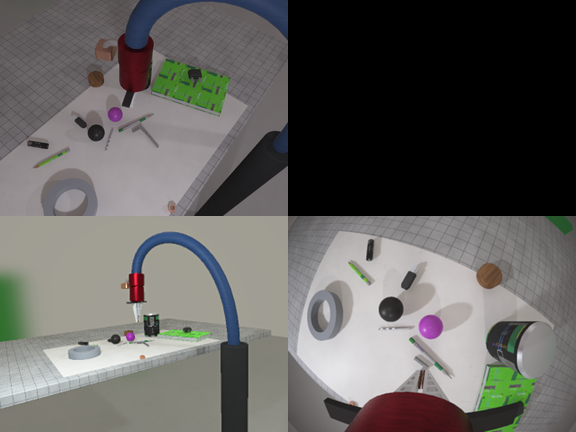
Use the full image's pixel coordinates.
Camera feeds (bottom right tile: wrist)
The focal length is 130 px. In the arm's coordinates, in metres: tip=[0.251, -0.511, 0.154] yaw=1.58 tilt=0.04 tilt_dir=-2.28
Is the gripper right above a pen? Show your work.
Pen: at (428, 356)
Spot straight below the gripper: (427, 354)
Offset right in the image ≈ 0.002 m
Offset up in the image ≈ -0.005 m
Image right, in the arm's axes = (cos(yaw), sin(yaw)) = (cos(1.58), sin(1.58)) = (-0.009, 1.000)
Image up, in the arm's axes = (-sin(yaw), cos(yaw)) = (-1.000, -0.009)
Move = offset right * image right + offset up * image up = 0.002 * (-0.009, 1.000) + (-0.005) * (-1.000, -0.009) = (0.005, 0.002) m
New position = tip + move = (0.251, -0.511) + (0.005, 0.002) = (0.256, -0.509) m
Length of the move = sqrt(0.005^2 + 0.002^2) = 0.005 m
Lined up (within 0.02 m)? 0.005 < 0.02, so yes
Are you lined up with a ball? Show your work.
Ball: at (430, 327)
Spot straight below the gripper: (427, 354)
Offset right in the image ≈ 0.007 m
Offset up in the image ≈ 0.049 m
Image right, in the arm's axes = (cos(yaw), sin(yaw)) = (cos(1.58), sin(1.58)) = (-0.009, 1.000)
Image up, in the arm's axes = (-sin(yaw), cos(yaw)) = (-1.000, -0.009)
Move = offset right * image right + offset up * image up = 0.007 * (-0.009, 1.000) + 0.049 * (-1.000, -0.009) = (-0.049, 0.007) m
New position = tip + move = (0.251, -0.511) + (-0.049, 0.007) = (0.202, -0.504) m
Length of the move = sqrt((-0.049)^2 + 0.007^2) = 0.049 m
Lined up (within 0.02 m)? 0.049 >= 0.02, so no
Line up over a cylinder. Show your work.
Cylinder: at (489, 275)
Spot straight below the gripper: (427, 354)
Offset right in the image ≈ 0.110 m
Offset up in the image ≈ 0.136 m
Image right, in the arm's axes = (cos(yaw), sin(yaw)) = (cos(1.58), sin(1.58)) = (-0.009, 1.000)
Image up, in the arm's axes = (-sin(yaw), cos(yaw)) = (-1.000, -0.009)
Move = offset right * image right + offset up * image up = 0.110 * (-0.009, 1.000) + 0.136 * (-1.000, -0.009) = (-0.137, 0.109) m
New position = tip + move = (0.251, -0.511) + (-0.137, 0.109) = (0.114, -0.402) m
Length of the move = sqrt((-0.137)^2 + 0.109^2) = 0.175 m
Lined up to begin with (within 0.02 m)? 0.175 >= 0.02, so no
